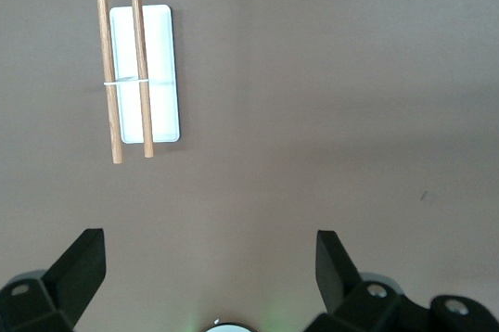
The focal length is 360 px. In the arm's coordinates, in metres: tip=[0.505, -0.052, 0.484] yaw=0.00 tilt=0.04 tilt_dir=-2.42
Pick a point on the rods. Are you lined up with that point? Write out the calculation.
Rods: pixel (108, 80)
Spot straight below the gripper: (236, 118)
Error right in the picture ≈ -0.184 m
Error up in the picture ≈ 0.076 m
Picture right, in the arm's axes = (cos(yaw), sin(yaw)) = (cos(0.00), sin(0.00)) = (1.000, 0.000)
Picture up, in the arm's axes = (-sin(yaw), cos(yaw)) = (0.000, 1.000)
Move = error right × picture right + error up × picture up = -0.184 × (1.000, 0.000) + 0.076 × (0.000, 1.000) = (-0.184, 0.076) m
Goal = tip + move = (0.505, -0.052) + (-0.184, 0.076) = (0.321, 0.024) m
Length of the move = √((-0.184)² + 0.076²) = 0.199 m
Lined up (within 0.02 m)? 0.199 ≥ 0.02, so no
